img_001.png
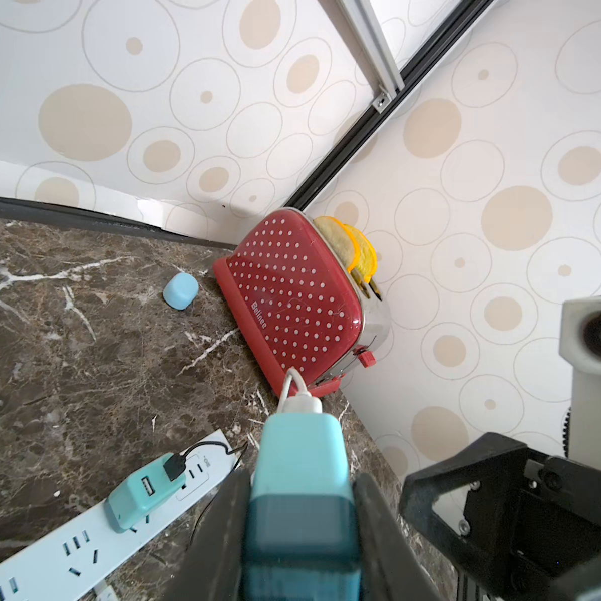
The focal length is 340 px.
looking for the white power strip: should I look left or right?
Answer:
left
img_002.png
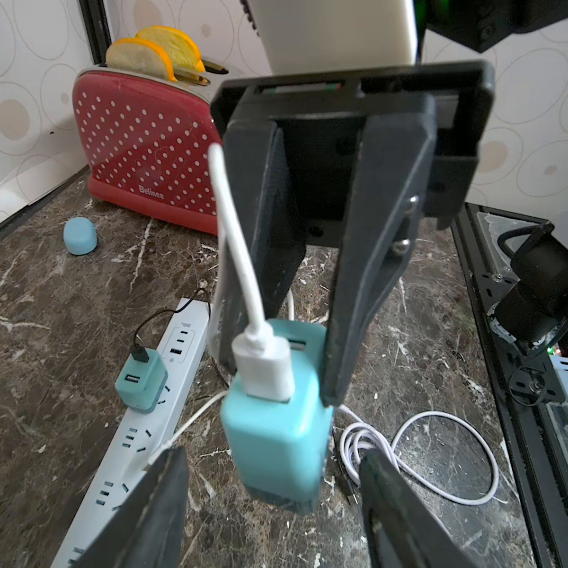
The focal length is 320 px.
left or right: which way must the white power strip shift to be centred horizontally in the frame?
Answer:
right
